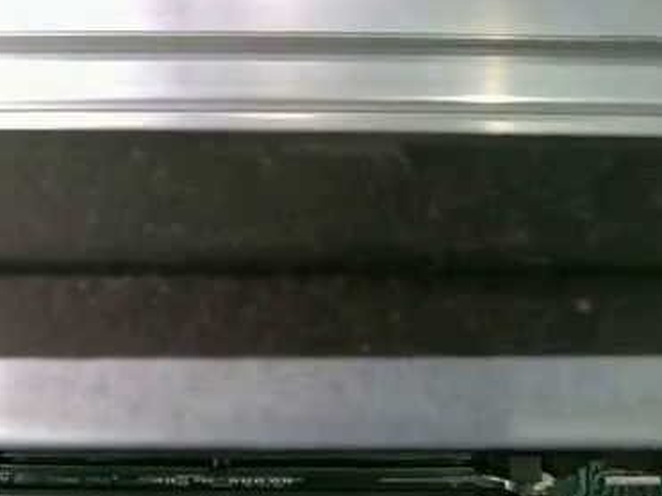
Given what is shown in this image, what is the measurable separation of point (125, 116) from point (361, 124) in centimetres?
7.7

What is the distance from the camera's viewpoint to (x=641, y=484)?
19.2cm

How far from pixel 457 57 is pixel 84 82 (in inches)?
4.81

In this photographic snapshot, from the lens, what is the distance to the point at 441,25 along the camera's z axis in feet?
0.791

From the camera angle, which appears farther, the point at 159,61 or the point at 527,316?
the point at 159,61

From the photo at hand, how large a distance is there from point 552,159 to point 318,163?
0.014 m

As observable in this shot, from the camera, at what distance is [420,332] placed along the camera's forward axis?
1.65 inches

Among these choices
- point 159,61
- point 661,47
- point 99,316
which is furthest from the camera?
point 661,47

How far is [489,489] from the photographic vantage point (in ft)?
0.598

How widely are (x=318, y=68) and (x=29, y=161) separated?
0.666 ft

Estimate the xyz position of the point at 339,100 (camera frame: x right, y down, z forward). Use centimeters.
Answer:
(0.2, -4.8, 23.4)

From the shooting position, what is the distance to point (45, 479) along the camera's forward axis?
6.77 inches

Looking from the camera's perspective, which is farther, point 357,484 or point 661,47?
point 661,47

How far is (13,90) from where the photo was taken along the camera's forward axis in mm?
221

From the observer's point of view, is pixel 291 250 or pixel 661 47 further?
pixel 661 47

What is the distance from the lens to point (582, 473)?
7.49 inches

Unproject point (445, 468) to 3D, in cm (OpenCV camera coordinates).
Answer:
(2.9, 5.7, 18.3)

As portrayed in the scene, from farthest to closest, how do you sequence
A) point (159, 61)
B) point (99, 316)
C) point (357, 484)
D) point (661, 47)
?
point (661, 47) > point (159, 61) > point (357, 484) > point (99, 316)

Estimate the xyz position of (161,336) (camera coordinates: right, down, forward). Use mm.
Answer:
(-10, 5, 40)

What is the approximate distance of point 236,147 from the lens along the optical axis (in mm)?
41

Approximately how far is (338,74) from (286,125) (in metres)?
0.024

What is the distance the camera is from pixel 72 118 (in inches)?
8.75

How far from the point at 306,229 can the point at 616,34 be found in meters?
0.239
